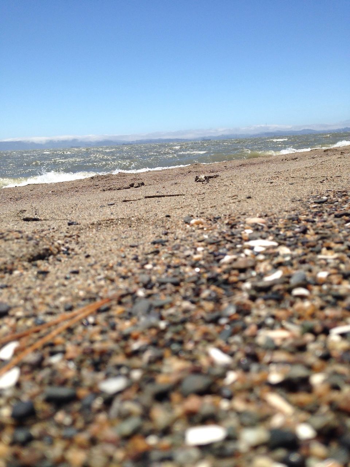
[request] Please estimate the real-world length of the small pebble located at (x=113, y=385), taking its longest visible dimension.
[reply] 1.0 cm
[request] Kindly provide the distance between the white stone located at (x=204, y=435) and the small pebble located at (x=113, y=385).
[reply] 3.6 cm
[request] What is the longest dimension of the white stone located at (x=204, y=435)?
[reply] 1.2 cm
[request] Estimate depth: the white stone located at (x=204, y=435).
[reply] 11.7 cm
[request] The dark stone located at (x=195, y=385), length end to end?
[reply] 1.1 cm
